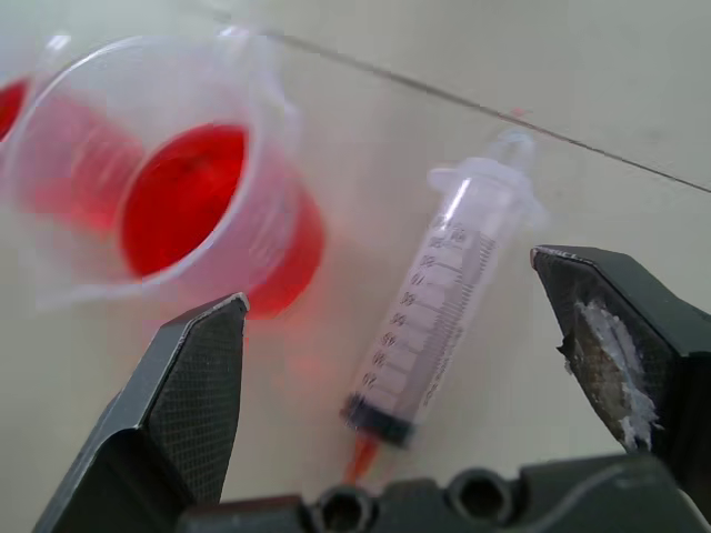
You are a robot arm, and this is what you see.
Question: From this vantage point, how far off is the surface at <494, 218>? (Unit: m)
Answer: approximately 0.199 m

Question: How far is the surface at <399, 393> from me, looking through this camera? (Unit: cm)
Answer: approximately 17.5 cm

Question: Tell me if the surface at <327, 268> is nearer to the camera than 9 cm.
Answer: no

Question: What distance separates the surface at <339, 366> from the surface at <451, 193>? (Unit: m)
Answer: approximately 0.095 m

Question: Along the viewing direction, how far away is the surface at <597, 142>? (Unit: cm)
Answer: approximately 21.0 cm

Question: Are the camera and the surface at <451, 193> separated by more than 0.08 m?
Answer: yes

